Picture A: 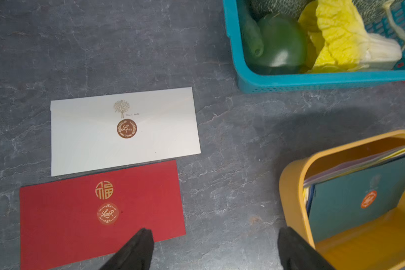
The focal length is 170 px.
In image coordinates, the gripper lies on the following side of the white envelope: right.
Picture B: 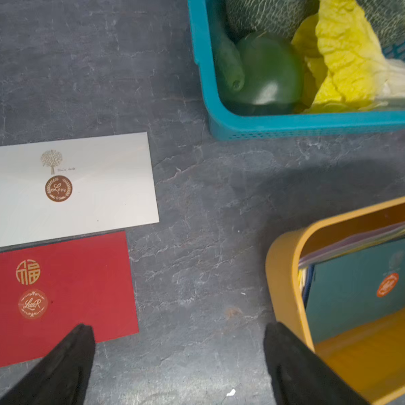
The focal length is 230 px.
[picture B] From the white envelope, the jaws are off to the right as seen in the photo.
